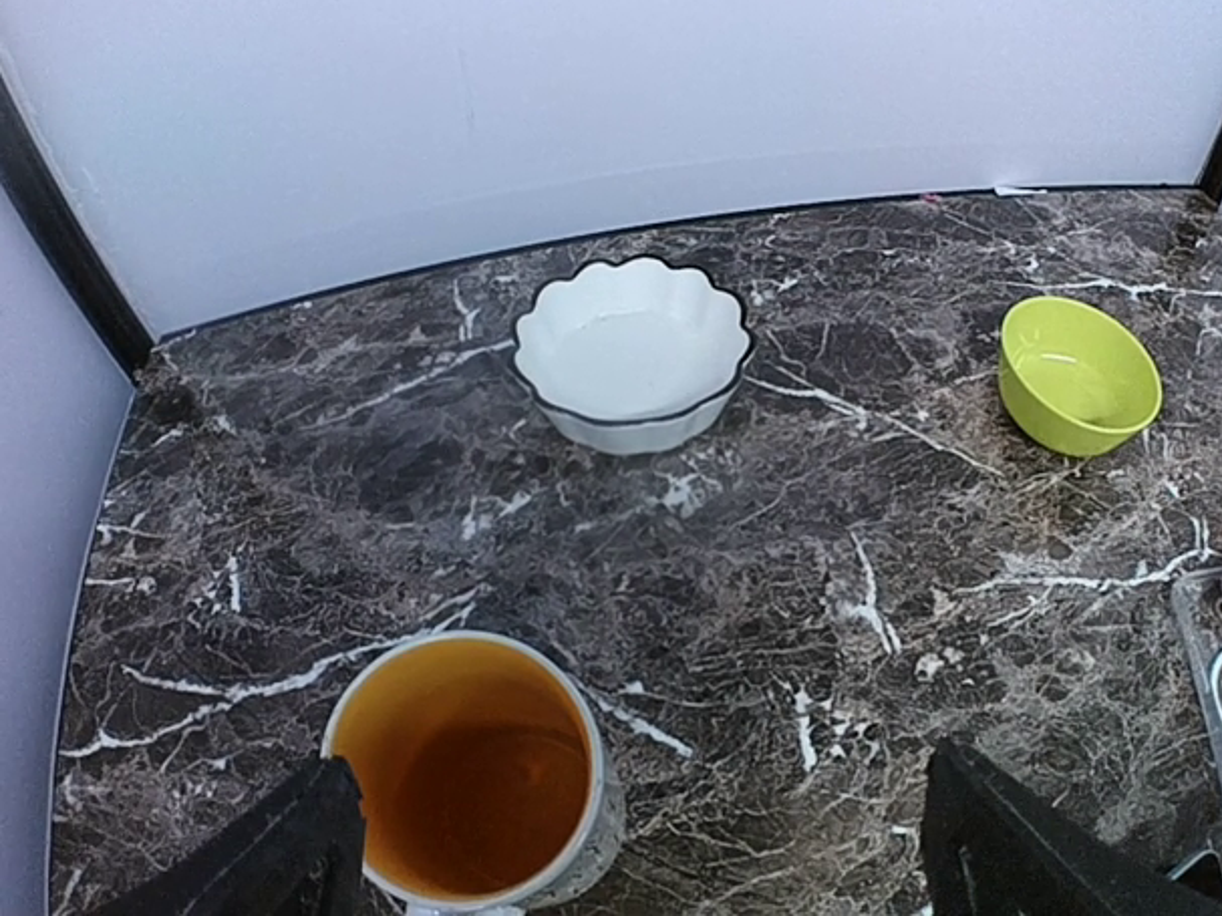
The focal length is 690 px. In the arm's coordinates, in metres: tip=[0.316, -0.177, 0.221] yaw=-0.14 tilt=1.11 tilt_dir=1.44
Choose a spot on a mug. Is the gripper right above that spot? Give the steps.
Mug: at (494, 810)
Going straight down, the gripper lands at: (653, 876)
Offset right in the picture ≈ -0.069 m
Offset up in the picture ≈ 0.028 m
Picture right, in the arm's axes = (cos(yaw), sin(yaw)) = (cos(-0.14), sin(-0.14)) = (0.990, -0.140)
Picture up, in the arm's axes = (-sin(yaw), cos(yaw)) = (0.140, 0.990)
Move = offset right × picture right + offset up × picture up = -0.069 × (0.990, -0.140) + 0.028 × (0.140, 0.990) = (-0.064, 0.037) m
Goal = tip + move = (0.316, -0.177) + (-0.064, 0.037) = (0.252, -0.140) m
Distance to move = √((-0.064)² + 0.037²) = 0.074 m
Lined up (within 0.02 m)? 0.074 ≥ 0.02, so no
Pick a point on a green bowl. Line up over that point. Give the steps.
Green bowl: at (1080, 383)
Going straight down, the gripper lands at: (653, 876)
Offset right in the picture ≈ 0.289 m
Offset up in the picture ≈ 0.254 m
Picture right, in the arm's axes = (cos(yaw), sin(yaw)) = (cos(-0.14), sin(-0.14)) = (0.990, -0.140)
Picture up, in the arm's axes = (-sin(yaw), cos(yaw)) = (0.140, 0.990)
Move = offset right × picture right + offset up × picture up = 0.289 × (0.990, -0.140) + 0.254 × (0.140, 0.990) = (0.322, 0.211) m
Goal = tip + move = (0.316, -0.177) + (0.322, 0.211) = (0.638, 0.034) m
Distance to move = √(0.322² + 0.211²) = 0.385 m
Lined up before the move (within 0.02 m)? 0.385 ≥ 0.02, so no
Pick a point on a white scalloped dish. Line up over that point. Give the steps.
White scalloped dish: at (633, 351)
Going straight down, the gripper lands at: (653, 876)
Offset right in the picture ≈ -0.005 m
Offset up in the picture ≈ 0.299 m
Picture right, in the arm's axes = (cos(yaw), sin(yaw)) = (cos(-0.14), sin(-0.14)) = (0.990, -0.140)
Picture up, in the arm's axes = (-sin(yaw), cos(yaw)) = (0.140, 0.990)
Move = offset right × picture right + offset up × picture up = -0.005 × (0.990, -0.140) + 0.299 × (0.140, 0.990) = (0.037, 0.297) m
Goal = tip + move = (0.316, -0.177) + (0.037, 0.297) = (0.353, 0.120) m
Distance to move = √(0.037² + 0.297²) = 0.299 m
Lined up before the move (within 0.02 m)? 0.299 ≥ 0.02, so no
